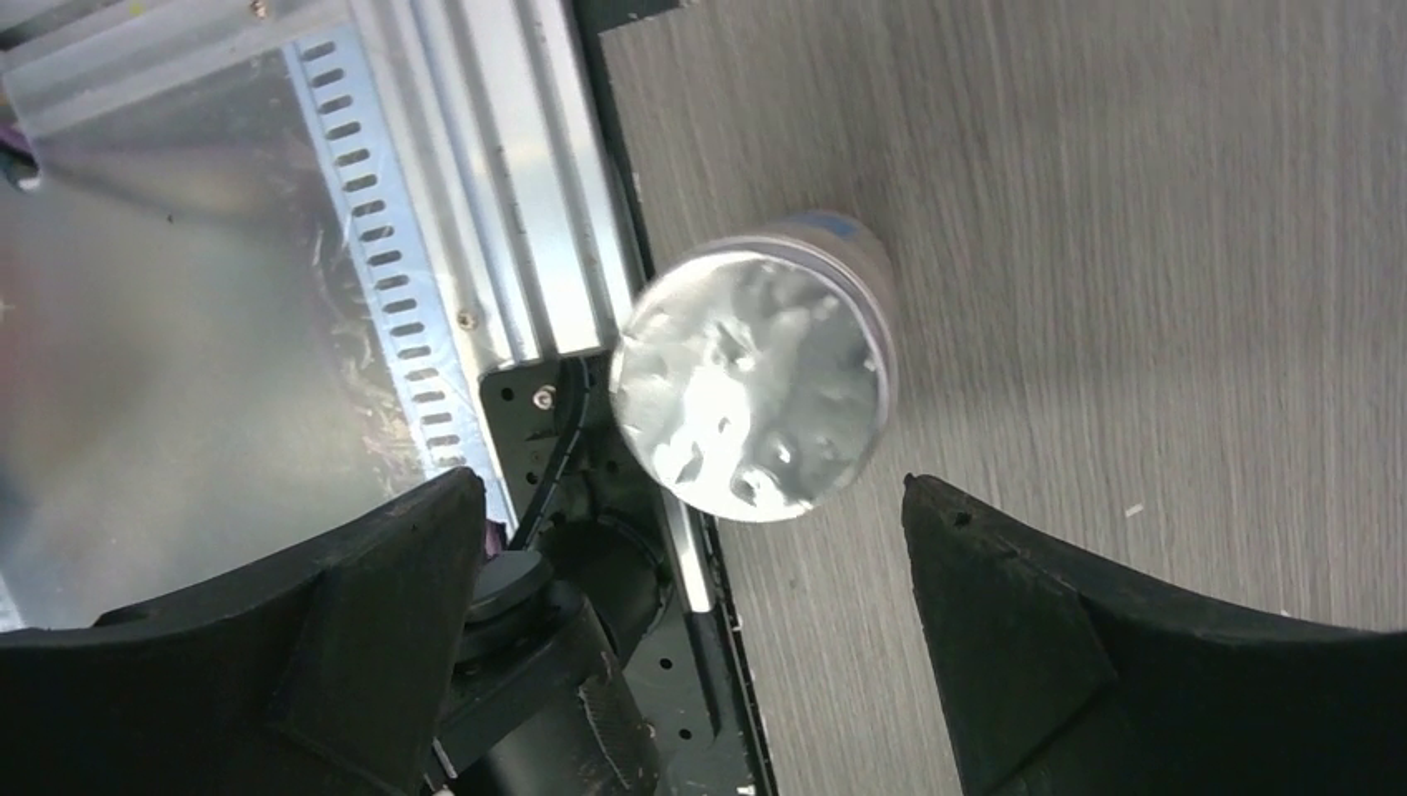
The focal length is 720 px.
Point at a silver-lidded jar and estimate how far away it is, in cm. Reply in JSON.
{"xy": [754, 368], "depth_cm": 14.0}
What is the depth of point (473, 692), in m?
0.19
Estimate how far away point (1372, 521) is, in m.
0.26
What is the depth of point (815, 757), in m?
0.34
